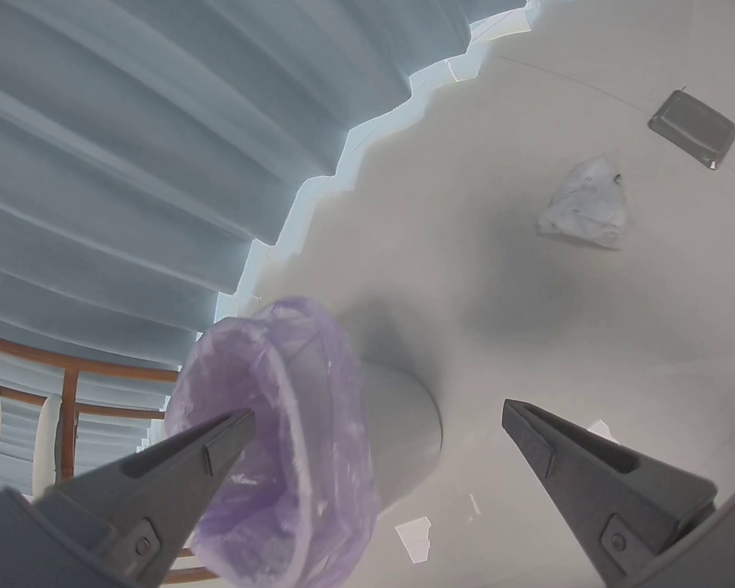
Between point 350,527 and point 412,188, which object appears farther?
point 412,188

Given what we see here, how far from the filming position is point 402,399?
283 millimetres

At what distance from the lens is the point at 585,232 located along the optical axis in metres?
0.221

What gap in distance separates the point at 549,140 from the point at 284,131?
45.8cm

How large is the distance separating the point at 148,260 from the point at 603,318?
80.0cm

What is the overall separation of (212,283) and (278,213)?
9.74 inches

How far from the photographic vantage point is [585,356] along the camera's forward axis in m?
0.238

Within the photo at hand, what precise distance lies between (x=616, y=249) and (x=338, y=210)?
49.4 cm

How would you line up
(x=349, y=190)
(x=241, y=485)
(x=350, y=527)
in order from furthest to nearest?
(x=349, y=190) > (x=241, y=485) > (x=350, y=527)

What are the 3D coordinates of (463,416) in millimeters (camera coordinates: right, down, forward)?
(116, 153, 306)

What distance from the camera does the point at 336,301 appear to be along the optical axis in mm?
489

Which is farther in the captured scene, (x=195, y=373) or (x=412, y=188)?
(x=412, y=188)

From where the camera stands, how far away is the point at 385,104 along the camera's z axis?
50.4cm

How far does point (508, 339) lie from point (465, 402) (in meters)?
0.094

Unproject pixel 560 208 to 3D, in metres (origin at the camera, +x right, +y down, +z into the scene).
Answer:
(0.212, -0.093, 0.245)

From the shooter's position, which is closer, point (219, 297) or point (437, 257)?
point (437, 257)

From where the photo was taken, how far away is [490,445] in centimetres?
27.6

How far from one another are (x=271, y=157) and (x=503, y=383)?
600 mm

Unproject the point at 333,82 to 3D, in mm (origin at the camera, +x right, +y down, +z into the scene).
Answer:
(-76, -431, 459)

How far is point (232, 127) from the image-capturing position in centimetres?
44.6

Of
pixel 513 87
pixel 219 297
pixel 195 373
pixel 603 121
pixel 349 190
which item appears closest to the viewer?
pixel 195 373

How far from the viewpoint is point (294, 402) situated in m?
0.146

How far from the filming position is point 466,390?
12.31 inches
